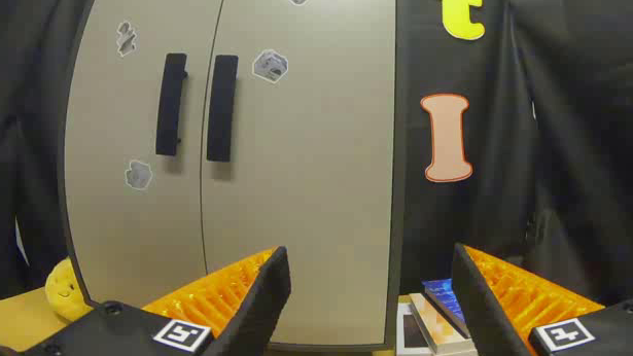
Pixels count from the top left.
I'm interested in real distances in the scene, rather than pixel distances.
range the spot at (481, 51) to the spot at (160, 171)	89 centimetres
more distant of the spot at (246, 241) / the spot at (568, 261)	the spot at (568, 261)
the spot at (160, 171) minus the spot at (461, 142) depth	-41 centimetres
